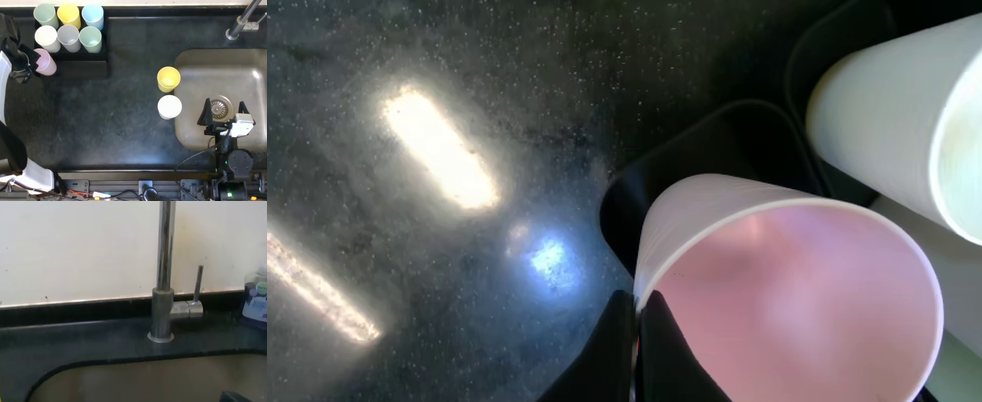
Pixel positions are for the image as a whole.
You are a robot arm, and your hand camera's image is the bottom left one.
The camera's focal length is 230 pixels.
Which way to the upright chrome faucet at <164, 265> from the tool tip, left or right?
right

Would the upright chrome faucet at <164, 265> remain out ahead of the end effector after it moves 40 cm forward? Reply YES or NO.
NO

